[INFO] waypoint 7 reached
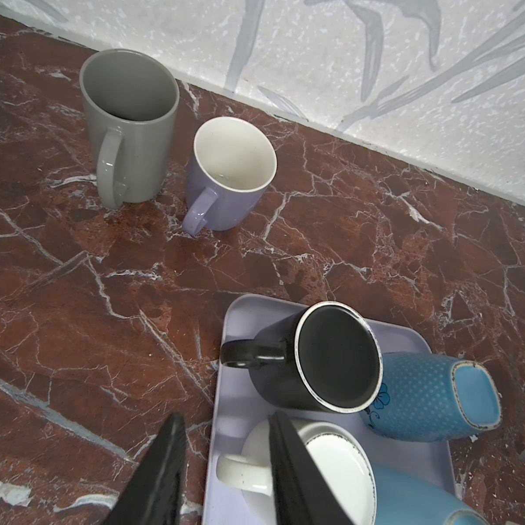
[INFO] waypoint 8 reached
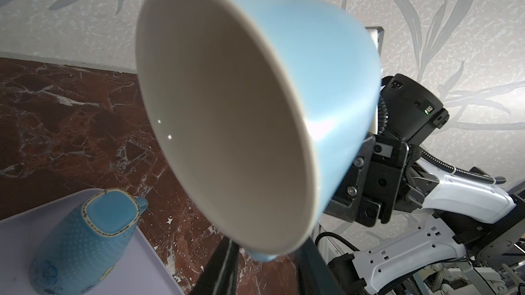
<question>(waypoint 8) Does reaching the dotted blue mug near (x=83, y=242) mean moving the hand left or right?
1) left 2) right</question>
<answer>1</answer>
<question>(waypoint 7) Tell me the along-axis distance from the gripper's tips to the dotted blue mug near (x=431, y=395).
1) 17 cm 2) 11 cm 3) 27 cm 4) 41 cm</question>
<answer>2</answer>
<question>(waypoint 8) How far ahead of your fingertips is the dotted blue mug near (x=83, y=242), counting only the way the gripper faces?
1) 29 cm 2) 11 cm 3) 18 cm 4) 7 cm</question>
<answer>4</answer>
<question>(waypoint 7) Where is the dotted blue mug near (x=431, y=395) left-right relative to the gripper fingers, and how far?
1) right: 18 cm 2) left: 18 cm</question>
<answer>1</answer>
